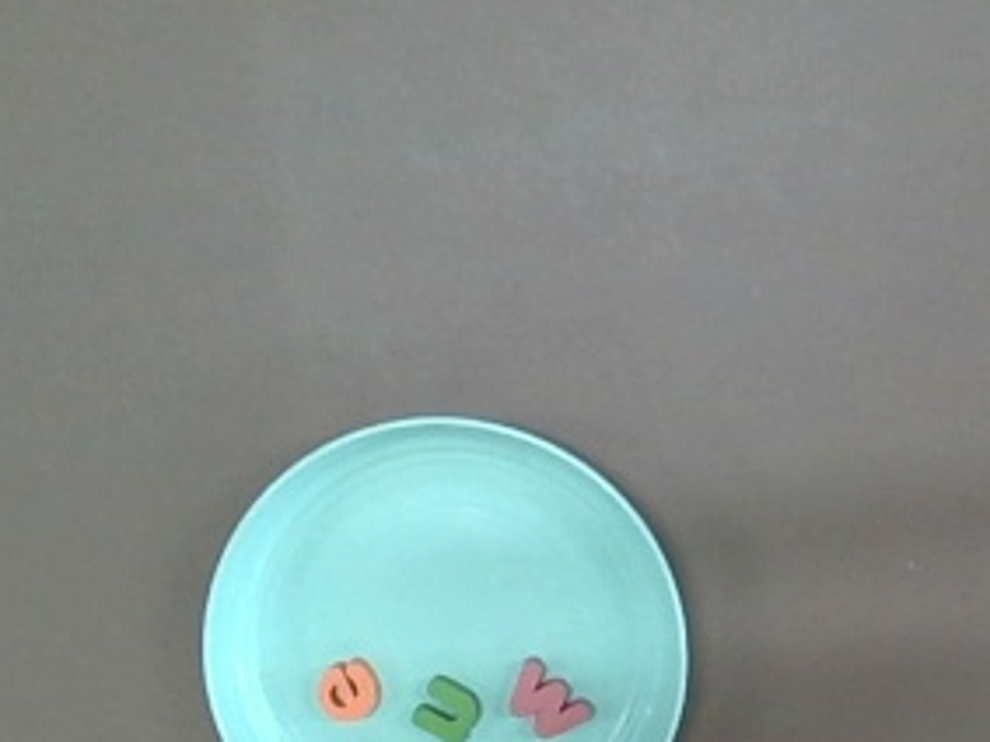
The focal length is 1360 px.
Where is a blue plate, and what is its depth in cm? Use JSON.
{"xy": [442, 617], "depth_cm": 57.2}
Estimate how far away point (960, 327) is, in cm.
55.9
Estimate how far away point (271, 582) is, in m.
0.566
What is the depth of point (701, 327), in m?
0.560
